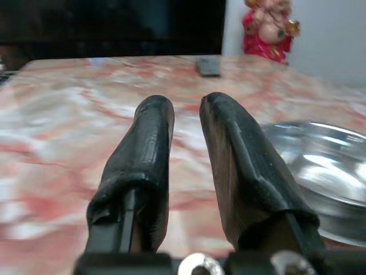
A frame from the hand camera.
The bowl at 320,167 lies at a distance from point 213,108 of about 0.267 meters.
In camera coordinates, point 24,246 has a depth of 0.199 meters.
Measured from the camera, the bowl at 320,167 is 0.290 meters away.
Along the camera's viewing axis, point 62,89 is 0.551 meters out.
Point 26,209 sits 0.233 meters from the camera.
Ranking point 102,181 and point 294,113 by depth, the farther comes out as point 294,113.
